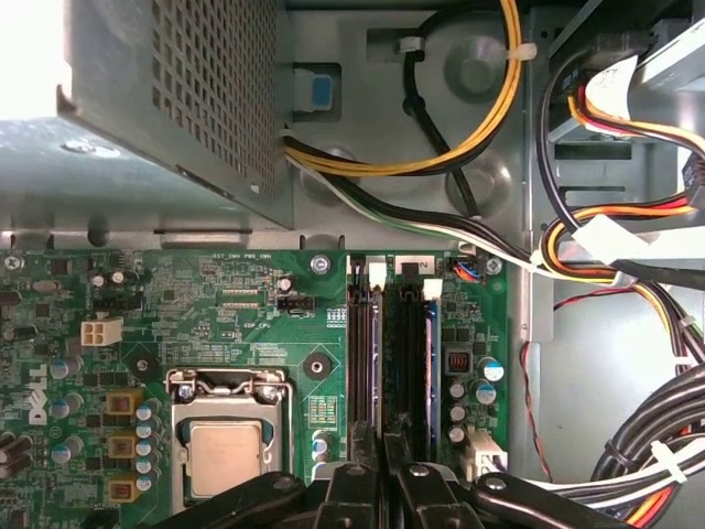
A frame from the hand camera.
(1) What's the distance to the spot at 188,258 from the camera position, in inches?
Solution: 7.3
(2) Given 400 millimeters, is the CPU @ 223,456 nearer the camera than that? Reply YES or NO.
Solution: YES
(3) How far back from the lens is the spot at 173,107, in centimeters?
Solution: 7.0
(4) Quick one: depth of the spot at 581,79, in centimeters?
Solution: 13.5
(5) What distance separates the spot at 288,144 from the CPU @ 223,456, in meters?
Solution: 0.130
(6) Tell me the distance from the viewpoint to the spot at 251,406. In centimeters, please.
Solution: 18.0
